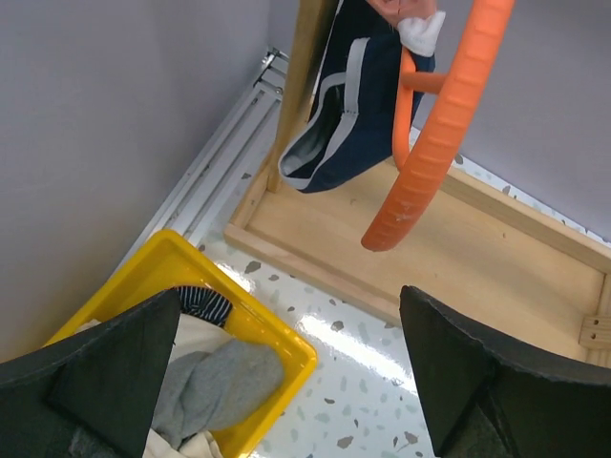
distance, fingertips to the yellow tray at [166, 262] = 38 cm
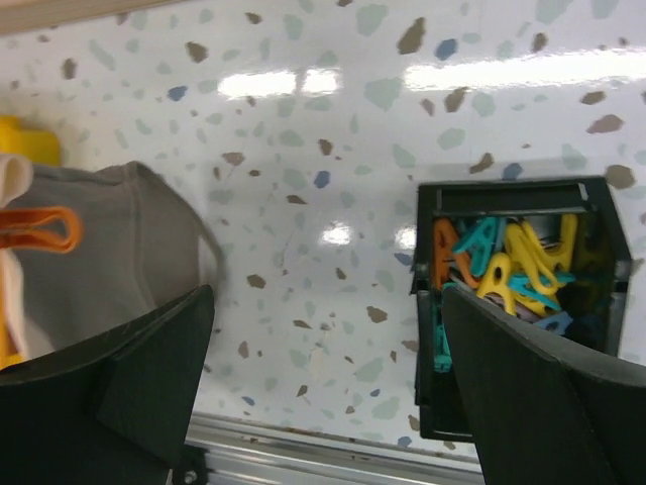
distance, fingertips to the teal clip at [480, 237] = 18 cm
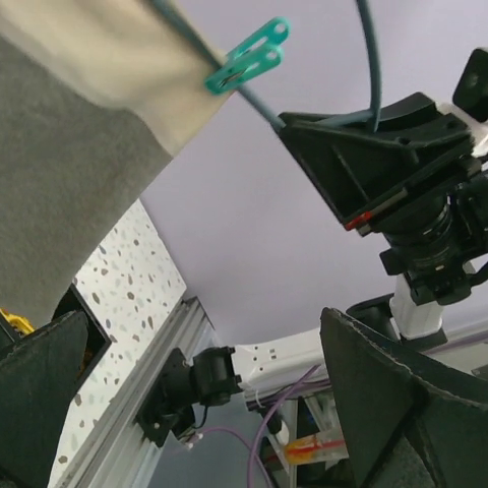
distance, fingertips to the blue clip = 14 cm
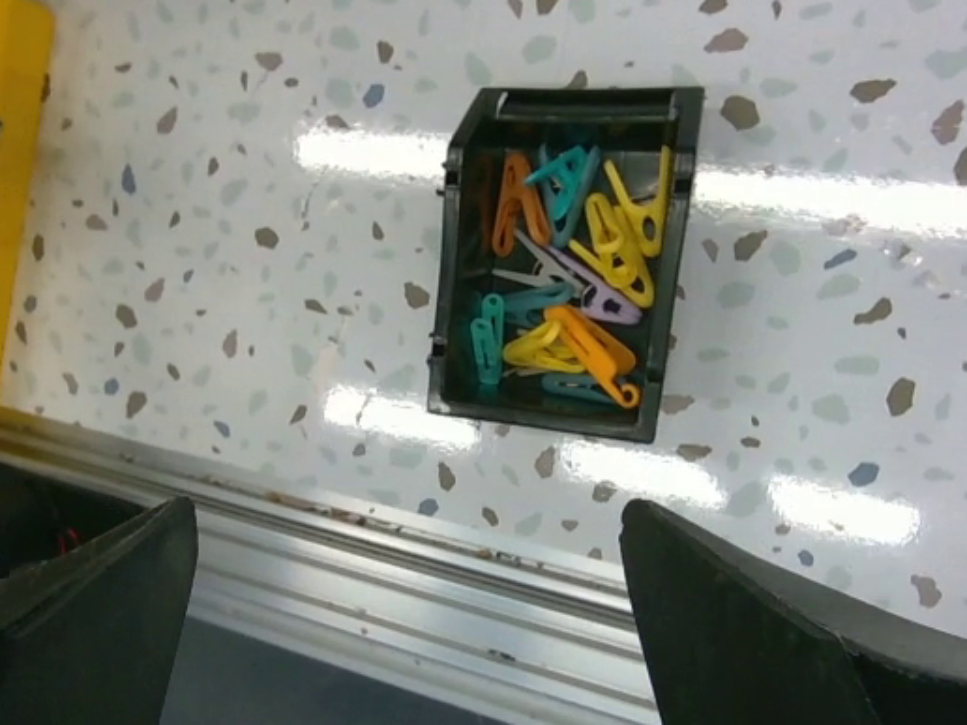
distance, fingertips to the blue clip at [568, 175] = 31 cm
